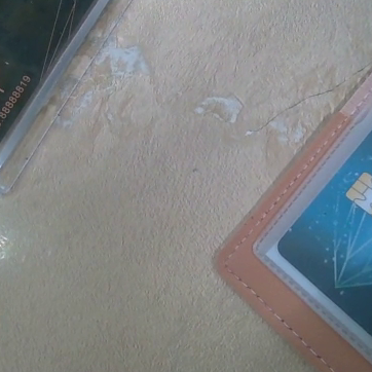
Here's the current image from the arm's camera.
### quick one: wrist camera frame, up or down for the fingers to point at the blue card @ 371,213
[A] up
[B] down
[A]

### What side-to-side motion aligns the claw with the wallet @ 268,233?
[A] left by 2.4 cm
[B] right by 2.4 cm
[B]

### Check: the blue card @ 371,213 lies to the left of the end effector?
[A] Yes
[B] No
[B]

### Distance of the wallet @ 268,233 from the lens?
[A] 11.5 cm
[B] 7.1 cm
[A]

